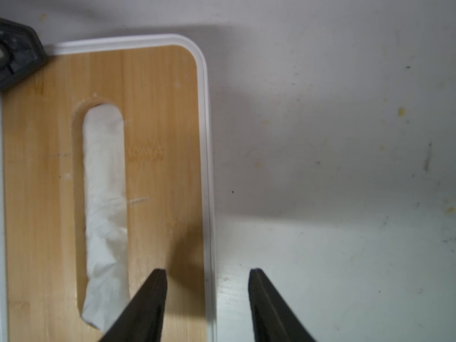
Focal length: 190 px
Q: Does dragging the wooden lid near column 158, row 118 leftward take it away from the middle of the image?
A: yes
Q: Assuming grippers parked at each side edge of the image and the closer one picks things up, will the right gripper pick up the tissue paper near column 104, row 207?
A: no
